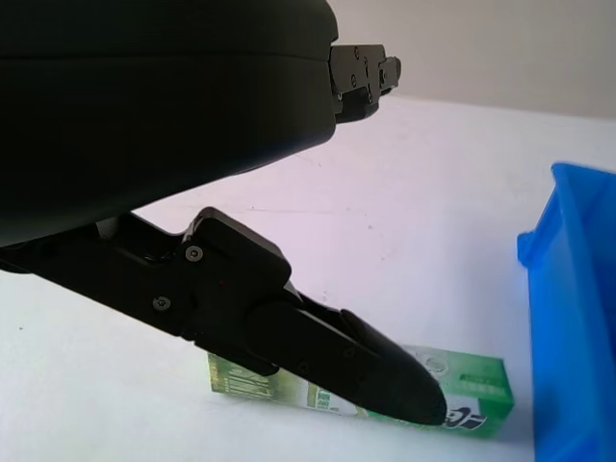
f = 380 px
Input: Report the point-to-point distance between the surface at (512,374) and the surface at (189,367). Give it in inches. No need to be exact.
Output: 8
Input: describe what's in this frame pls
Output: A black robot gripper reaches over a long green carton on a white surface, with part of a blue bin at the right.
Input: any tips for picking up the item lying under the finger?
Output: Grip it across its narrow sides with light force, since it looks like a thin carton that could crush.
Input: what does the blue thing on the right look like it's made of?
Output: Probably plastic
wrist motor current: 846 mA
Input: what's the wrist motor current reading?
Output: The wrist motor current is 846 mA.
